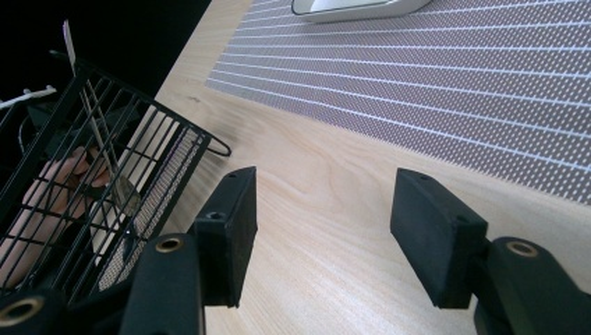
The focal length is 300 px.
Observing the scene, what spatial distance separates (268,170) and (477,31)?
16.1 centimetres

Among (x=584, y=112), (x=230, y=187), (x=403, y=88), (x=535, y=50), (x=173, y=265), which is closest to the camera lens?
(x=173, y=265)

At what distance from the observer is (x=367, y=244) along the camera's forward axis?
15.7 cm

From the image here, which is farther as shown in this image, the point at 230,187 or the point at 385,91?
the point at 385,91

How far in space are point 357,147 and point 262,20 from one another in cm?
25.4

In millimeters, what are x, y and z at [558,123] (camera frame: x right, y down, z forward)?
(107, -18, 122)

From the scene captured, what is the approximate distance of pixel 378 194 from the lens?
0.165 meters

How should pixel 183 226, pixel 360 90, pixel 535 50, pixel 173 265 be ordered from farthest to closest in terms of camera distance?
1. pixel 183 226
2. pixel 360 90
3. pixel 535 50
4. pixel 173 265

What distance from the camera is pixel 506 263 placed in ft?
0.197

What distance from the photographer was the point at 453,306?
7.4 centimetres

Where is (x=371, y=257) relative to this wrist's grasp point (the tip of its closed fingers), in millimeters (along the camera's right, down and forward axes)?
(30, 39, 40)

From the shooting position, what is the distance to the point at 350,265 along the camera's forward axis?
0.159m

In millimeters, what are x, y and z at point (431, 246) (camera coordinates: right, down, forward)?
(35, 20, 78)

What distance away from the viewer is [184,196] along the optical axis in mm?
318

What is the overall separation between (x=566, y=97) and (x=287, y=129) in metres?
0.167

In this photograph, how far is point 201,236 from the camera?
71mm

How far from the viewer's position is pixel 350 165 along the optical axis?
18.6 cm

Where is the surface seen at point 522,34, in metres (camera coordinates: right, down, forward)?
(0.111, -0.065, 0.147)

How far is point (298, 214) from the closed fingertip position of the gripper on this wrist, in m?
0.089

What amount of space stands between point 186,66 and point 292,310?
0.454 metres

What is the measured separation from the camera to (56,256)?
436mm

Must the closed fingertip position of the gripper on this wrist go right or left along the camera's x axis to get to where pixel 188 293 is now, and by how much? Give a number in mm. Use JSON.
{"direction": "left", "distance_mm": 28}

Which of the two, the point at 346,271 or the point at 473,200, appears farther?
the point at 346,271

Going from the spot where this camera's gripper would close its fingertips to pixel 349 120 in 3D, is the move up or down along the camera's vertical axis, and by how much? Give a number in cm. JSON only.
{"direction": "up", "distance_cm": 3.7}

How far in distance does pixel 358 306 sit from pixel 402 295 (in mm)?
23

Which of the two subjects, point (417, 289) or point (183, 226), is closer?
point (417, 289)

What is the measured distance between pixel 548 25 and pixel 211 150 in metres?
0.250
